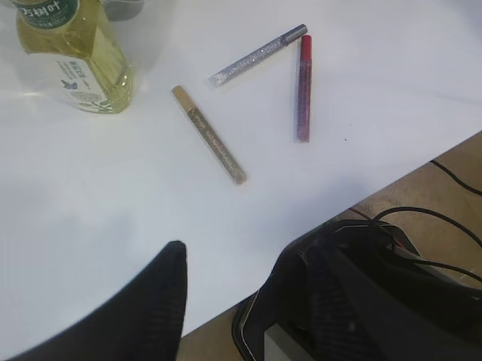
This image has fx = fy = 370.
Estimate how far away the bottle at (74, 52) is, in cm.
30.3
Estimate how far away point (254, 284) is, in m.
0.382
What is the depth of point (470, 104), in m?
0.443
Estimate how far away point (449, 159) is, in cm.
127.0
